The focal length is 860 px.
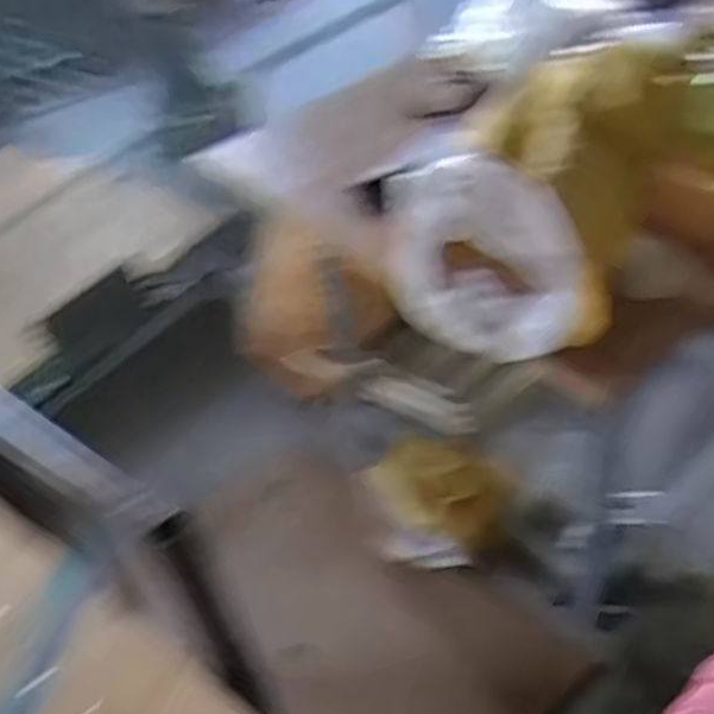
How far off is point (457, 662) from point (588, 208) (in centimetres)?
84.0

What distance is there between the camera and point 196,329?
1978 millimetres

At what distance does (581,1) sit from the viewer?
150.2 cm

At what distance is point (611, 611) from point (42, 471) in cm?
108.8

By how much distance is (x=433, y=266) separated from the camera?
3.298 ft

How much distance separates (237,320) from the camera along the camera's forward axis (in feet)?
6.49

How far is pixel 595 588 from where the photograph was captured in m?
1.55

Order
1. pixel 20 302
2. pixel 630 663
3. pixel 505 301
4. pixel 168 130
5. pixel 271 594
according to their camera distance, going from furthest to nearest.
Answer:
1. pixel 168 130
2. pixel 20 302
3. pixel 271 594
4. pixel 630 663
5. pixel 505 301

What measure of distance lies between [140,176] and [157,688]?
2.03m

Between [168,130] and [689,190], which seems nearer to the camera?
[689,190]

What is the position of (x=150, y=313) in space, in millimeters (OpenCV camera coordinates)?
(-475, -95, 2073)

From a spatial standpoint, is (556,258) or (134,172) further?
(134,172)

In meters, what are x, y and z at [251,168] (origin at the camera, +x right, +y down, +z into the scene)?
(-0.180, -0.323, 1.572)

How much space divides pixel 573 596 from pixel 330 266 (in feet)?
2.55

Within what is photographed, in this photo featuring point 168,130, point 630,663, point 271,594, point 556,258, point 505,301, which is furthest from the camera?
point 168,130

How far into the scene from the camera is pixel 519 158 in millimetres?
1055

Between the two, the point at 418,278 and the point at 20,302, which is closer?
the point at 418,278

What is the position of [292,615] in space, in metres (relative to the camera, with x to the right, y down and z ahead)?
(-0.111, 0.454, 1.483)

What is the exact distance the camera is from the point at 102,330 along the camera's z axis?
2.06 m

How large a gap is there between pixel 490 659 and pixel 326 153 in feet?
3.07

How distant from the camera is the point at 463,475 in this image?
1536 mm

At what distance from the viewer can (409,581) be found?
155.1 centimetres

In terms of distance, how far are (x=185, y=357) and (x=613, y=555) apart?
103.6 centimetres
